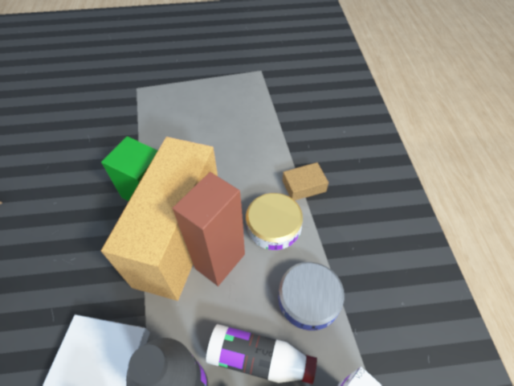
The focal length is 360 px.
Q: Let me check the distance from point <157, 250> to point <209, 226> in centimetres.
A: 7.5 cm.
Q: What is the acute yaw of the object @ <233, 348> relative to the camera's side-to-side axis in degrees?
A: 14°.
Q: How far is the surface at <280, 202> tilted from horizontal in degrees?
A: 0°.
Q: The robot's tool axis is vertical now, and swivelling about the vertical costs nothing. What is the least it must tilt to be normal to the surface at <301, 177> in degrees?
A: 0°.
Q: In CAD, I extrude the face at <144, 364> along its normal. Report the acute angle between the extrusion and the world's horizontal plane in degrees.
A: 90°.
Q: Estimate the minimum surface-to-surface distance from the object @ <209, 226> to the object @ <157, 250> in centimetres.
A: 0.6 cm.
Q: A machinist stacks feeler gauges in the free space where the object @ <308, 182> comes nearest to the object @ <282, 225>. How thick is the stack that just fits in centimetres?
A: 1.3 cm.
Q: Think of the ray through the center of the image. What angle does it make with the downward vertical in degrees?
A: 34°.
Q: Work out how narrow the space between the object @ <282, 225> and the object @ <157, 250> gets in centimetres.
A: 5.6 cm.
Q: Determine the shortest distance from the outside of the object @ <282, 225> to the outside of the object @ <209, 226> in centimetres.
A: 2.2 cm.
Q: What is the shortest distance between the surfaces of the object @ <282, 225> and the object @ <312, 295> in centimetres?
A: 3.9 cm.
